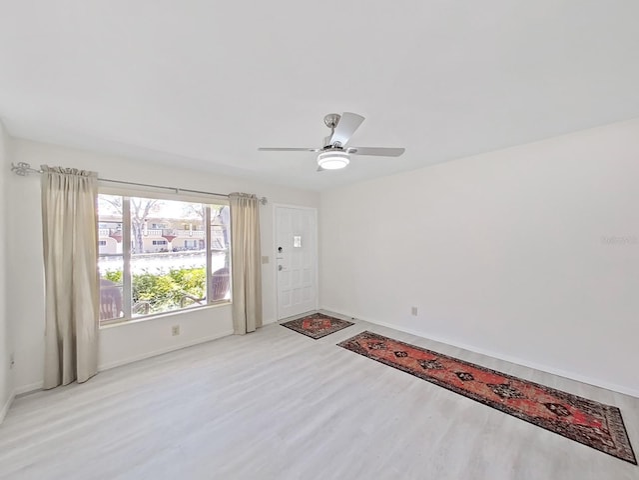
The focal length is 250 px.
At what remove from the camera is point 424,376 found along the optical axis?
8.74ft

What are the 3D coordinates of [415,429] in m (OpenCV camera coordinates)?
(0.73, 1.44, 1.93)

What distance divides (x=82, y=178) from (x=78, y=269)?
3.11 ft

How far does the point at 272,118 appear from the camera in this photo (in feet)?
6.99

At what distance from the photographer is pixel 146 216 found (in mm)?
3258

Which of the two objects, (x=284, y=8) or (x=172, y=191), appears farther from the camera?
(x=172, y=191)

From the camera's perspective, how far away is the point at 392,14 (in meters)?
1.20

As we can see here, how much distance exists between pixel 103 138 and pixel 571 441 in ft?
15.1

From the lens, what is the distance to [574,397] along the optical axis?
227 cm

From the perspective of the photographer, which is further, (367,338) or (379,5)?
(367,338)

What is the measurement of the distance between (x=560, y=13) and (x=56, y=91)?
2991 millimetres

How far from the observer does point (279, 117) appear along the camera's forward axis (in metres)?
2.11

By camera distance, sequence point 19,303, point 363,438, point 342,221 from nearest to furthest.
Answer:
point 363,438
point 19,303
point 342,221

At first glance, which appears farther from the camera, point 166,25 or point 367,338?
point 367,338

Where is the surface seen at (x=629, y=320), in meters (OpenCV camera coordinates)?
(2.81, 0.73, 2.31)

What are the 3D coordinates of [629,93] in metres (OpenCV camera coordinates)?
(2.28, -1.08, 1.88)

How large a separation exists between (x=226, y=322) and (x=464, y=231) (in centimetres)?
360

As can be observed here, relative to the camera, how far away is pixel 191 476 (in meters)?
1.55

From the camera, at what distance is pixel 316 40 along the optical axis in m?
1.34

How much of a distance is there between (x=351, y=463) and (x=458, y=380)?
1.52 m

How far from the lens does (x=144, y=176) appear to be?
10.3 ft

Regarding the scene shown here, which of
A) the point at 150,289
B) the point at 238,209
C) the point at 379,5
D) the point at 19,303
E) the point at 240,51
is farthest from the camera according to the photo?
the point at 238,209

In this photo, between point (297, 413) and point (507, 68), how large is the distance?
288 centimetres
